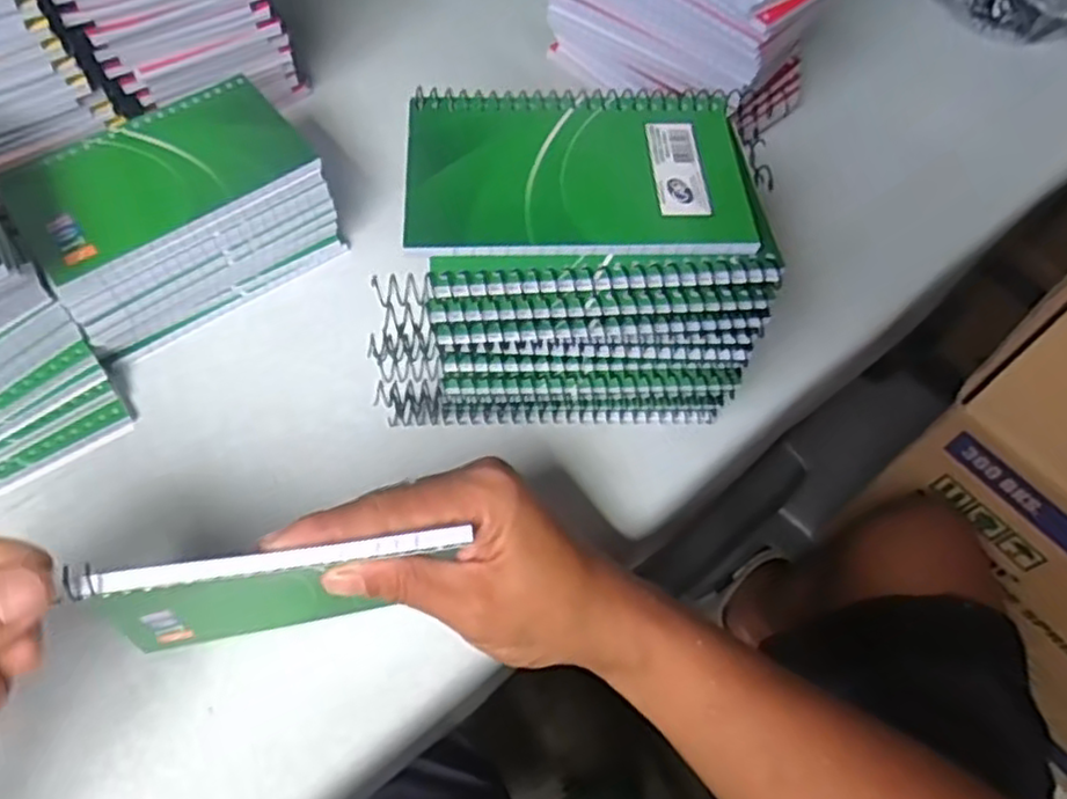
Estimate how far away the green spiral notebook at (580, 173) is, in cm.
30.9
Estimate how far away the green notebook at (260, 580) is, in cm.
28.8
